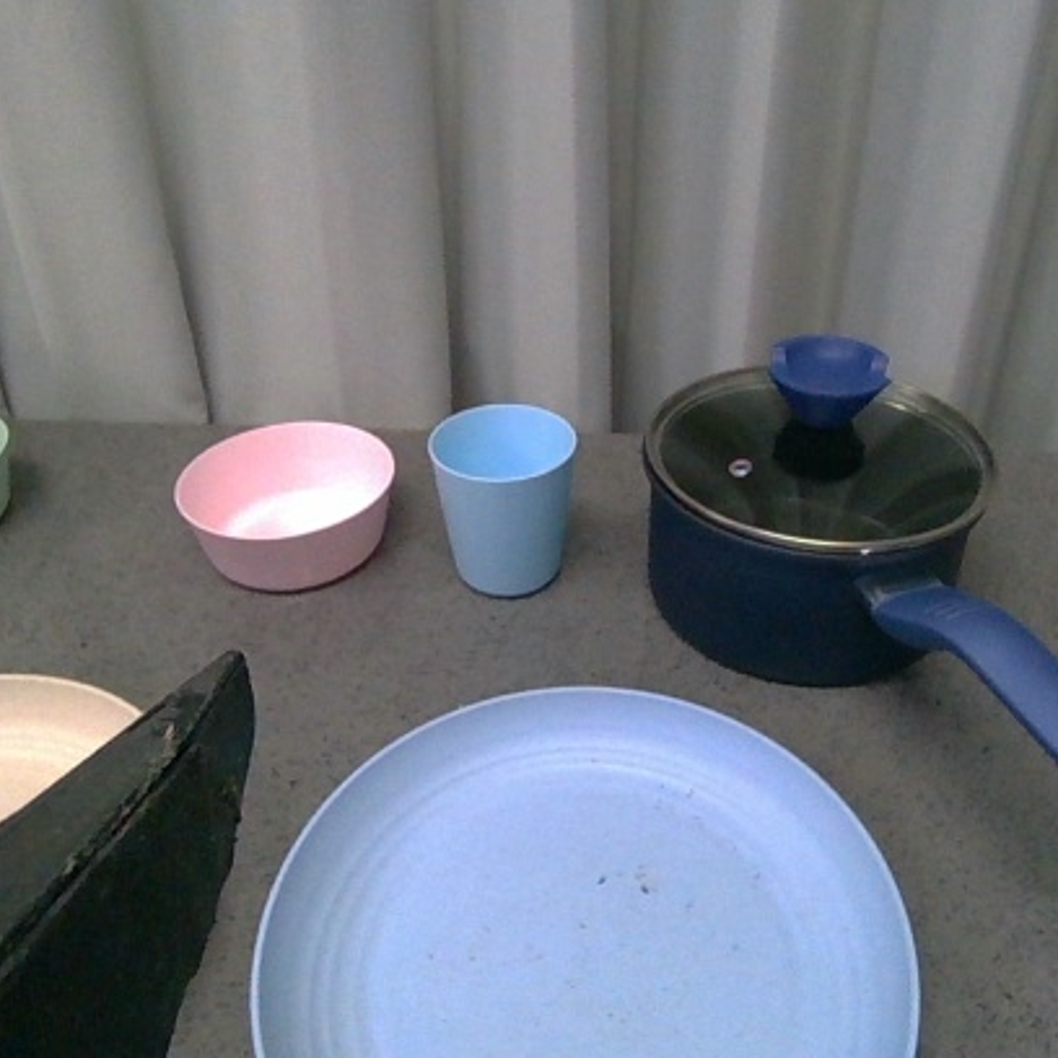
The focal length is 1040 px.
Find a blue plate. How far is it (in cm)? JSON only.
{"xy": [584, 890], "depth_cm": 39.8}
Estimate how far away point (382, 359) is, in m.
0.687
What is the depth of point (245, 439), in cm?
61.5
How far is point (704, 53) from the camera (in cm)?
62.4
